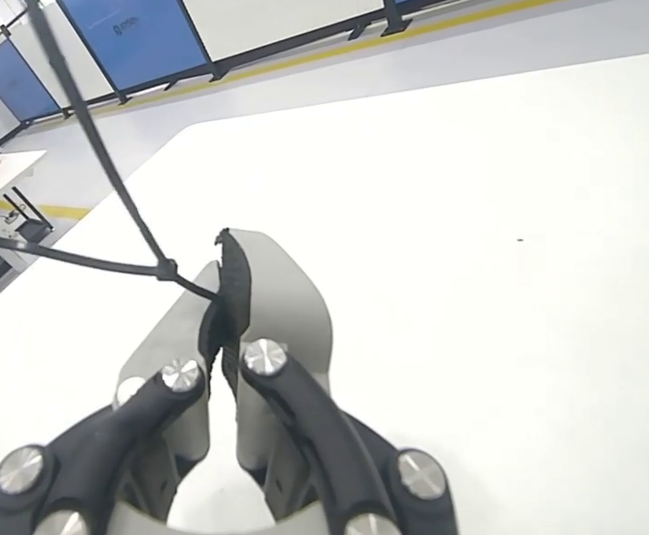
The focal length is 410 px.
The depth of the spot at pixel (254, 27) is 7.7 ft.
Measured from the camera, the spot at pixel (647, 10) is 4.9 ft away.
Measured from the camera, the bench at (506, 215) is 1.0 ft away.
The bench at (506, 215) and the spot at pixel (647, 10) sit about 5.5 ft from each other.
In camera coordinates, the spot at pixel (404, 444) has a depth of 0.7 ft.
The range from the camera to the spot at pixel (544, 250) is 0.9 ft.
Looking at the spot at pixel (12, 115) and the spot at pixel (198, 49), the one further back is the spot at pixel (12, 115).
